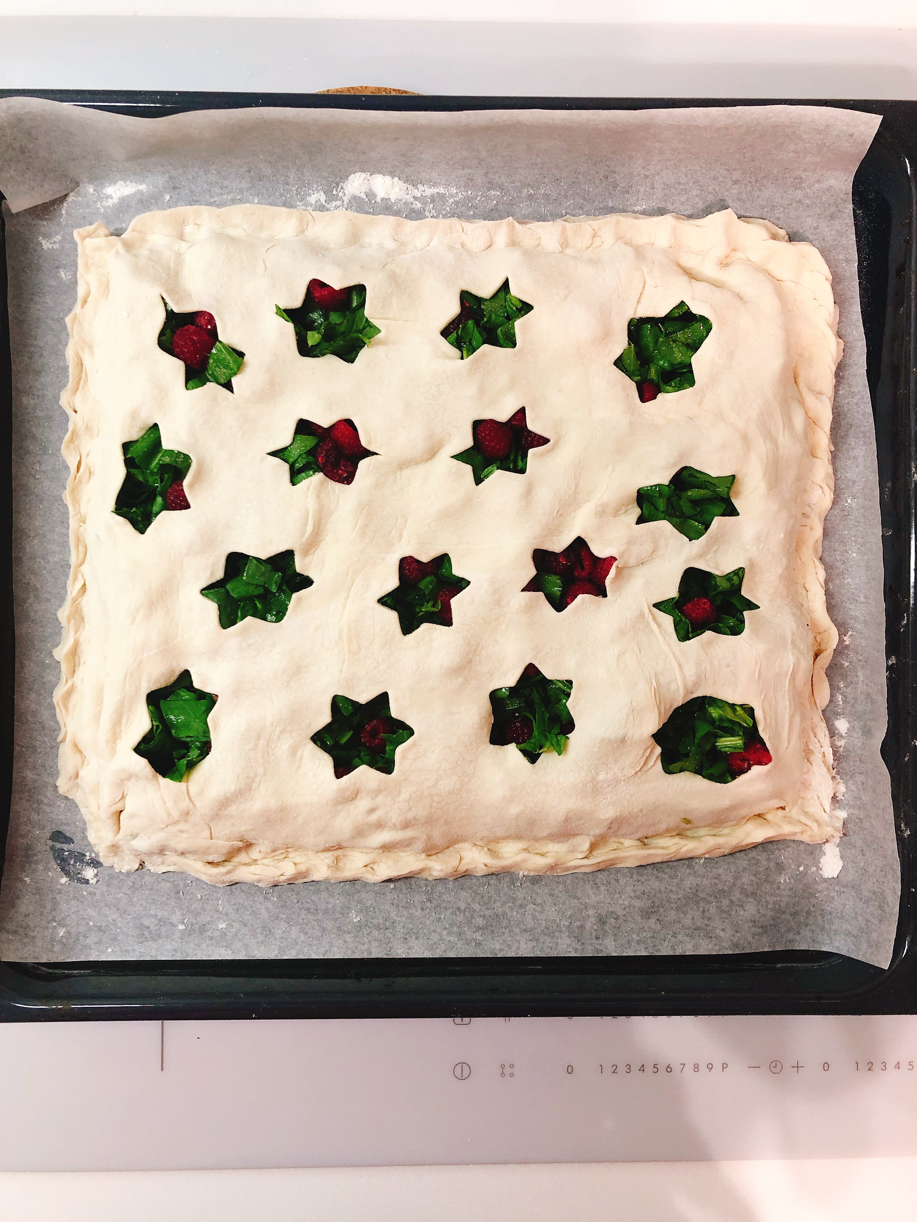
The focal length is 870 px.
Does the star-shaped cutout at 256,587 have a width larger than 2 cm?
Yep.

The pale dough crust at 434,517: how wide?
32.4 cm.

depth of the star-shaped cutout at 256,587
35.9 cm.

